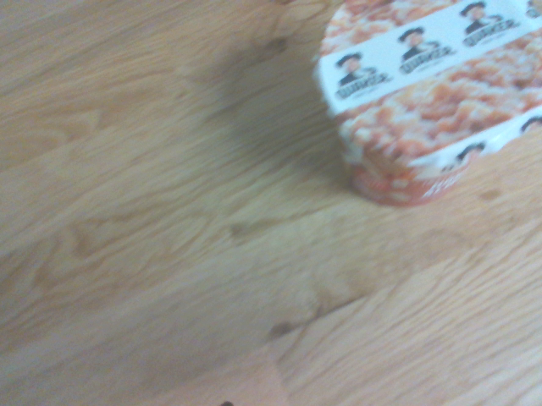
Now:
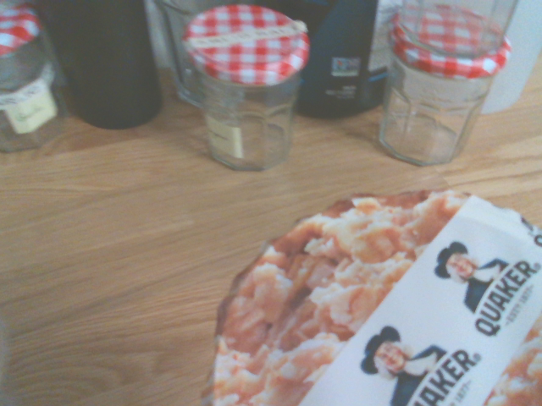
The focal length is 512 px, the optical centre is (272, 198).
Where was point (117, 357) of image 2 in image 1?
[40, 122]
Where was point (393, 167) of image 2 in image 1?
out of view
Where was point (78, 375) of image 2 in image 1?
[8, 141]
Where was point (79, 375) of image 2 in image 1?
[9, 140]
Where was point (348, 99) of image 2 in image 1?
out of view
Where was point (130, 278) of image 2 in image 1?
[46, 50]
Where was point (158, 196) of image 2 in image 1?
out of view
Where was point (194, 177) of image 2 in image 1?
out of view
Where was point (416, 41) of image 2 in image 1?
out of view
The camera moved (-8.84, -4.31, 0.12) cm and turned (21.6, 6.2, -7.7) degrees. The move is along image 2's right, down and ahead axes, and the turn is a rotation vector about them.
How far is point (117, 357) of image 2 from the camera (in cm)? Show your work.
Same point in image 1: (40, 122)
Lens distortion: small
Without the rotation = (40, 122) rotated by (-21.6, -6.2, 7.7) degrees = (-32, 282)
Shift in x = -32 - 117 = -149 px
Pixels from centre = -32 - 272 = -304 px
Depth = (focal length × move right - pixels from centre × move ahead) / shift = (512 × (-8.84) - (-304) × 0.12) / (-149) = (-4526.08 - (-36.48)) / (-149) = -4489.6 / (-149) = 30.1 cm
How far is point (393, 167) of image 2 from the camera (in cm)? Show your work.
Same point in image 1: out of view, so can't triangulate
Estimated depth ≈ 43.2 cm
